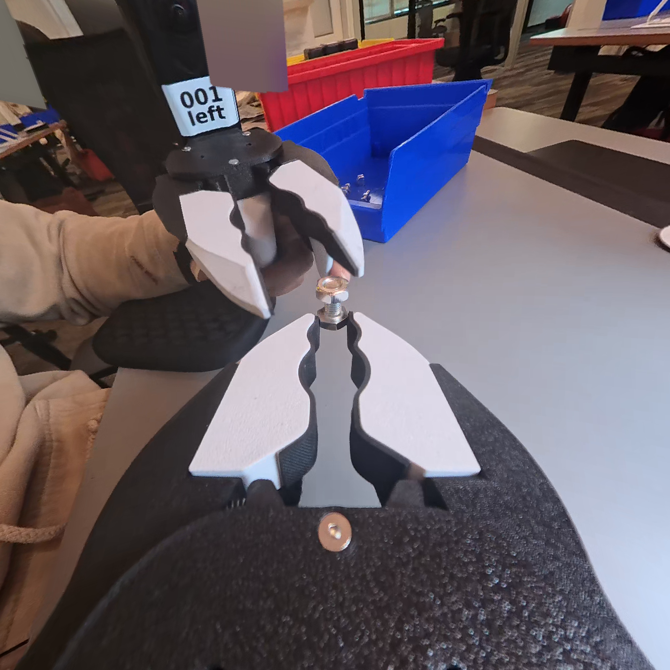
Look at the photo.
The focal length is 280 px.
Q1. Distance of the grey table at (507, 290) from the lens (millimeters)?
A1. 262 mm.

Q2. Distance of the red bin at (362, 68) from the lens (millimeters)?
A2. 601 mm.

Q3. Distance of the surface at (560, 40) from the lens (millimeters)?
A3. 1418 mm.

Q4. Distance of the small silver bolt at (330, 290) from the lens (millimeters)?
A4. 120 mm.

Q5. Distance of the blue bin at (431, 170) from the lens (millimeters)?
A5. 354 mm.

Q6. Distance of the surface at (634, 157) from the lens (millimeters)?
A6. 389 mm.

